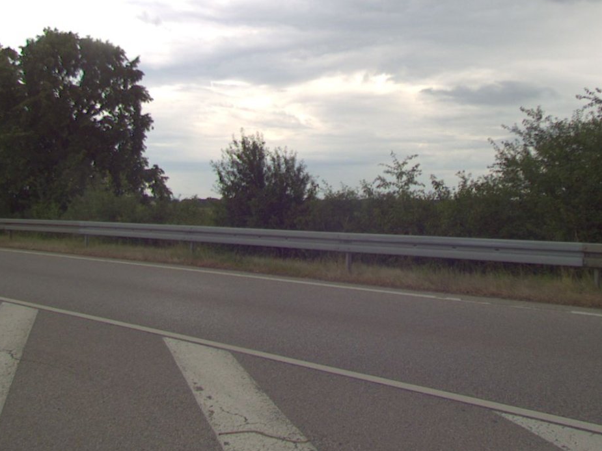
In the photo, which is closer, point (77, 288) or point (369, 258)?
point (77, 288)

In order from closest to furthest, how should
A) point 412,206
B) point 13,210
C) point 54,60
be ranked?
point 412,206 → point 54,60 → point 13,210

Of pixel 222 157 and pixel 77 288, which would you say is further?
pixel 222 157

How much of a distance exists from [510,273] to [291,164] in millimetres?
5503

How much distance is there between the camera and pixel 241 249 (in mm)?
14892

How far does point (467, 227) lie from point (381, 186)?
3032 mm

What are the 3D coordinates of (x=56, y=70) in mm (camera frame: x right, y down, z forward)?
(-11160, -6871, 28870)

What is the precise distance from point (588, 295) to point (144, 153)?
23.4 meters

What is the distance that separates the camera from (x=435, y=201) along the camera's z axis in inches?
518

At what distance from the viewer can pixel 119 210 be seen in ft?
61.4

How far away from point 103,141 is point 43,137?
2863 millimetres

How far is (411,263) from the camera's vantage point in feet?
40.2

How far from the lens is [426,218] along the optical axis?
1308 centimetres

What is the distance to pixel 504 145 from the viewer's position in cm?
1294

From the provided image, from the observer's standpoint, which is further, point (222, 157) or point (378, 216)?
point (222, 157)

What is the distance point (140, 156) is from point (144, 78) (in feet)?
11.3

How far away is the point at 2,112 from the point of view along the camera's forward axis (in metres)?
26.2

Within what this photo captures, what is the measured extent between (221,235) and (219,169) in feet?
8.77

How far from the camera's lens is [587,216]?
1029 cm

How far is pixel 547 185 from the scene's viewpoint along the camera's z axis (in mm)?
11139

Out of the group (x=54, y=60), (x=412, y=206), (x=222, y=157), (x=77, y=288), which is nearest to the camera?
(x=77, y=288)

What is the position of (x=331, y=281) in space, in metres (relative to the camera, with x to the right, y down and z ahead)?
(0.48, 0.87, 10.60)

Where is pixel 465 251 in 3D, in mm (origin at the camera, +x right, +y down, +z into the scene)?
(2434, 357, 9767)
